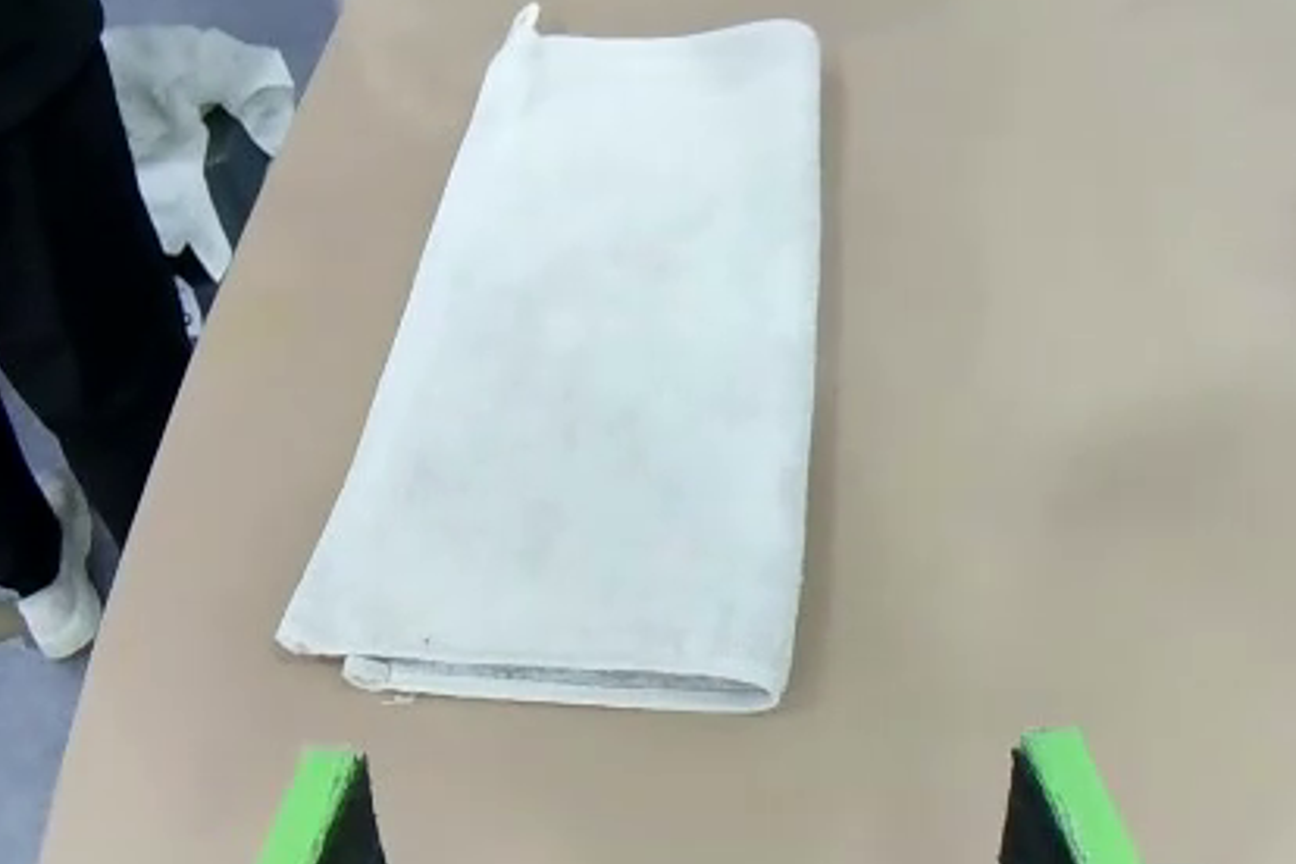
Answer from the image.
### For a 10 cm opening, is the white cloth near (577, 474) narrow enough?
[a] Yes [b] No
b

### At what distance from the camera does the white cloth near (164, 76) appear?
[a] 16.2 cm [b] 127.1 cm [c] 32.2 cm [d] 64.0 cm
b

